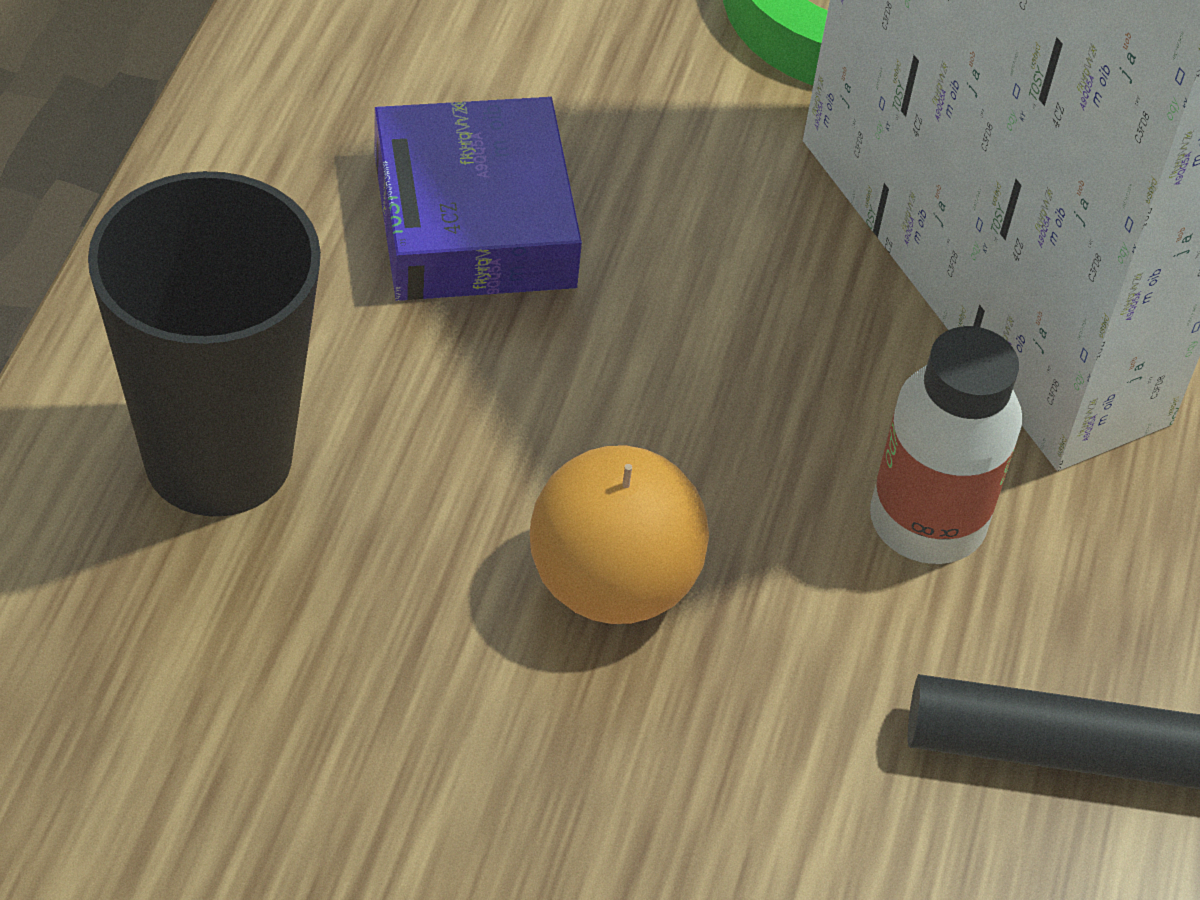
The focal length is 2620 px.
Q: the camera and the cup at pixel (209,285) less than 0.5 metres apart? Reply YES or NO.
A: NO.
Q: What is the direct line distance between the cup at pixel (209,285) and pixel (856,459)?
A: About 0.243 metres.
Q: I'd like to know the distance between the box at pixel (476,198) and the bottle at pixel (949,448).
A: About 0.216 metres.
Q: Determine the distance from pixel (968,330) to pixel (1189,381).
A: About 0.119 metres.
Q: What depth does the camera see pixel (319,62) at?
A: About 1.066 metres.
Q: Answer this for the image: pixel (1109,721) closer to the camera than pixel (857,298)? Reply YES or NO.
A: YES.
Q: So how far is pixel (1109,721) from pixel (319,62)?
A: About 0.424 metres.
Q: Estimate how far from the lens the bottle at pixel (949,448) is.
A: About 0.885 metres.
